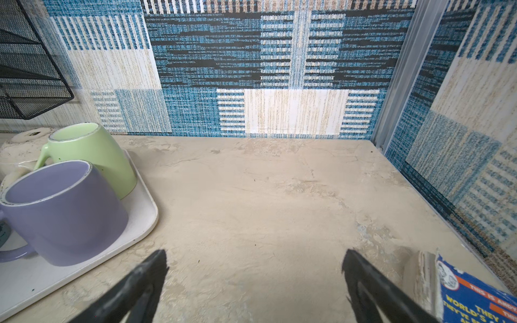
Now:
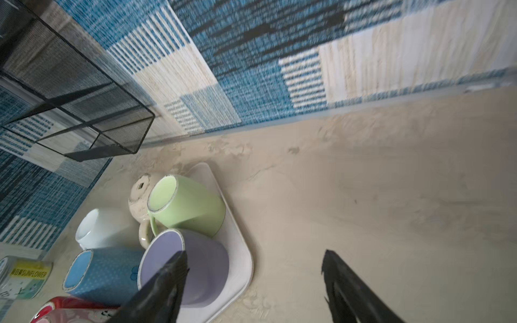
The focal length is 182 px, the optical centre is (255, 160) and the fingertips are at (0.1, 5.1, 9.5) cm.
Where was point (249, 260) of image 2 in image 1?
[154, 217]
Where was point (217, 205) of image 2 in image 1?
[129, 175]
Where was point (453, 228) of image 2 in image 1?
[306, 191]
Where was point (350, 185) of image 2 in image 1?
[252, 172]
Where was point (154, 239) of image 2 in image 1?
[46, 166]
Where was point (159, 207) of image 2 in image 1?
[67, 138]
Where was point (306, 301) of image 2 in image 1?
[204, 240]
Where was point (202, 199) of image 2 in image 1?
[118, 157]
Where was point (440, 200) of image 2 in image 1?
[301, 180]
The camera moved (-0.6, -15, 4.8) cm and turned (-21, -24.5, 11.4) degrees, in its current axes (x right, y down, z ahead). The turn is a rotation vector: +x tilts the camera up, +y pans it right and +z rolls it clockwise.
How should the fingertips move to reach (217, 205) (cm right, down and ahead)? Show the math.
Match in image 1: (129, 175)
Lens distortion: small
Corrected for the turn = (129, 175) rotated by (21, 24.5, -11.4) degrees = (220, 124)
Parallax in y = 124 - 205 = -81 px
Pixels from centre = 124 - 160 = -36 px
Depth = (focal length * move down - pixels from centre * move ahead) / parallax = (182 * (-15) - (-36) * 4.8) / (-81) = (-2730 - (-172.8)) / (-81) = -2557.2 / (-81) = 31.6 cm
Right of the camera ~ -6.7 cm
Down from the camera ~ 7.4 cm
Offset = (right, down, depth) - fingertips = (-6.7, 7.4, 31.6) - (0.1, 5.1, 9.5) = (-6.8, 2.3, 22.1) cm
Between the fingers? no
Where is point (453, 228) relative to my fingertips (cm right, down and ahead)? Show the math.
Match in image 1: (306, 191)
Lens distortion: small
Corrected for the turn = (306, 191) rotated by (21, 24.5, -11.4) degrees = (410, 99)
Parallax in y = 99 - 228 = -129 px
Pixels from centre = 99 - 160 = -61 px
Depth = (focal length * move down - pixels from centre * move ahead) / parallax = (182 * (-15) - (-61) * 4.8) / (-129) = (-2730 - (-292.8)) / (-129) = -2437.2 / (-129) = 18.9 cm
Right of the camera ~ 20.7 cm
Down from the camera ~ 6.7 cm
Offset = (right, down, depth) - fingertips = (20.7, 6.7, 18.9) - (0.1, 5.1, 9.5) = (20.6, 1.6, 9.4) cm
Between the fingers? no
